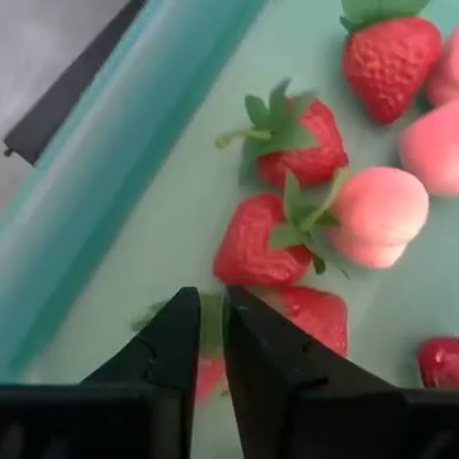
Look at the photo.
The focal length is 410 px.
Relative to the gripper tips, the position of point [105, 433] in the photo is lower.
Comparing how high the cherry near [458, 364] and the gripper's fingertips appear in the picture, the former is lower.
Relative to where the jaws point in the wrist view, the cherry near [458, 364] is 2.9 cm down.
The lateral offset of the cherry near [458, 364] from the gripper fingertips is 8.1 cm right.
